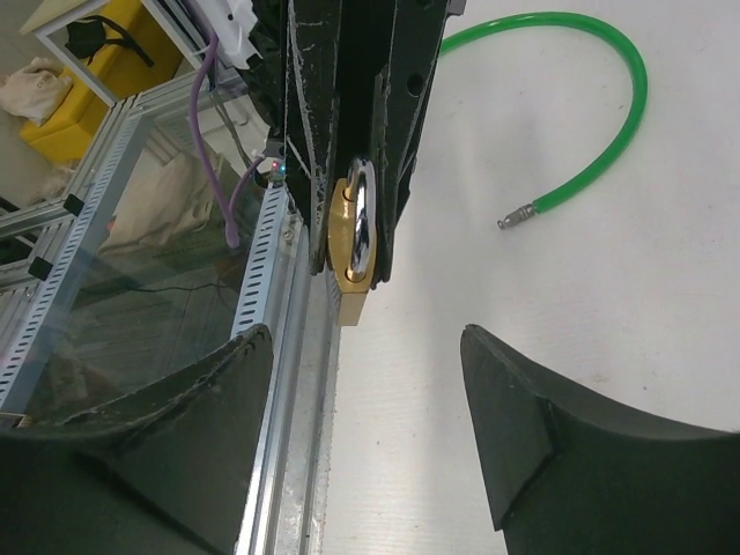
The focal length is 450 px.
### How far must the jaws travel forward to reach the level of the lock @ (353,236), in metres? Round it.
0.02 m.

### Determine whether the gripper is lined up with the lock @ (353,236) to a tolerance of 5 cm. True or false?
True.

